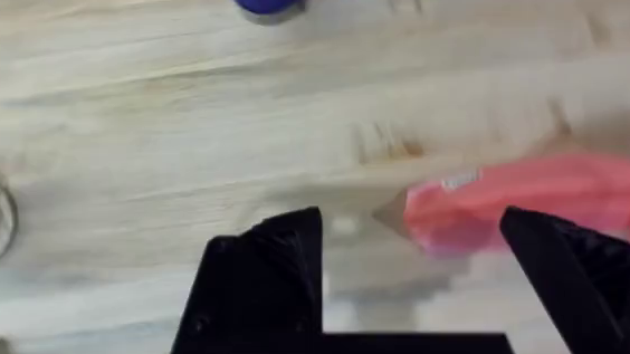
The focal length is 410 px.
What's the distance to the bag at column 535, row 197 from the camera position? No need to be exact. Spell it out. thirty-eight centimetres
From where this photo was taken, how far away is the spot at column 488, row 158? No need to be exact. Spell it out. forty-five centimetres
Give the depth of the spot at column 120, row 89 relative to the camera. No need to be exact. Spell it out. forty-eight centimetres
